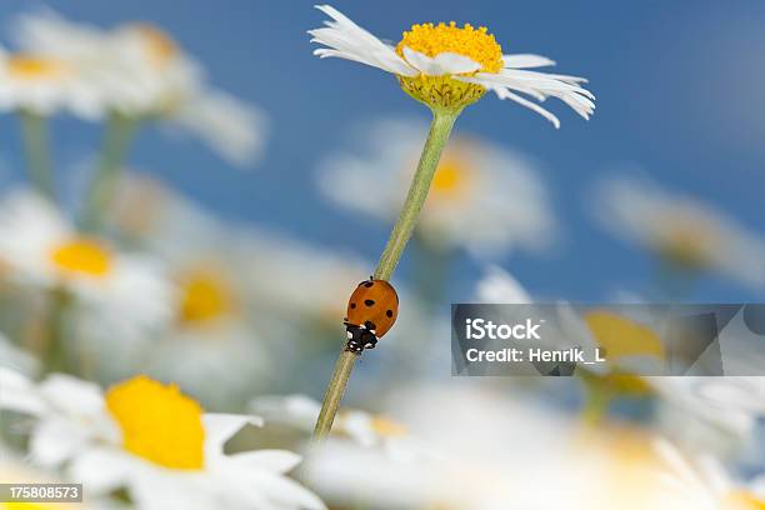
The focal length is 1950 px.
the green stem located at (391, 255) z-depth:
18.6 centimetres.
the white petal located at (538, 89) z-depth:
19.1 centimetres.
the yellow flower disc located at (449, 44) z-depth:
19.5 centimetres.
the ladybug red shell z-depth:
19.6 centimetres.
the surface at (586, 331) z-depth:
24.4 centimetres.
